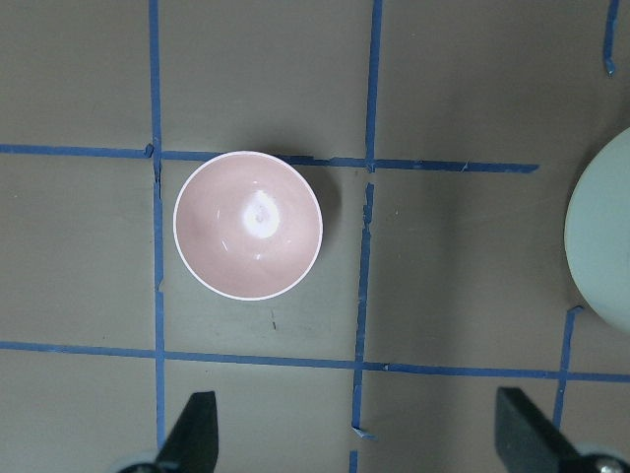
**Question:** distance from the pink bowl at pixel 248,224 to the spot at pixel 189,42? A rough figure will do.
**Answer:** 21 centimeters

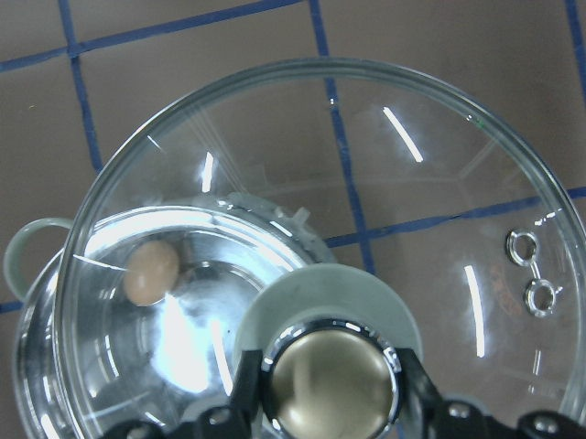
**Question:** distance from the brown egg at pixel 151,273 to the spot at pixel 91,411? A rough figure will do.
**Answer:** 8 centimeters

